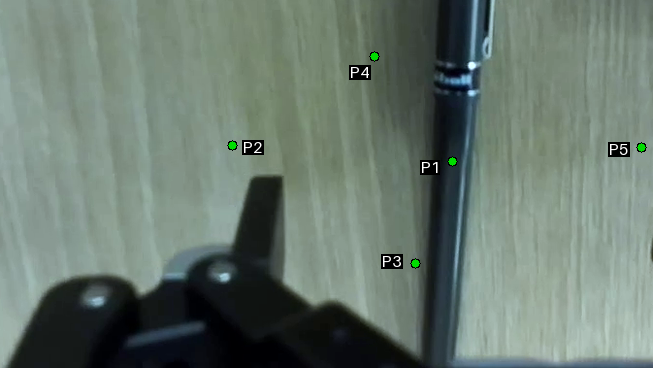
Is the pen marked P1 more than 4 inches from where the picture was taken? Yes.
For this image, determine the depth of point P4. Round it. Approximately 7 inches.
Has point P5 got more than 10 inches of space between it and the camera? No.
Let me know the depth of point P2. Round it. Approximately 7 inches.
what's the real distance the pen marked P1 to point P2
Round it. Approximately 2 inches.
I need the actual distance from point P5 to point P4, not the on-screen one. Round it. Approximately 3 inches.
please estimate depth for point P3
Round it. Approximately 8 inches.
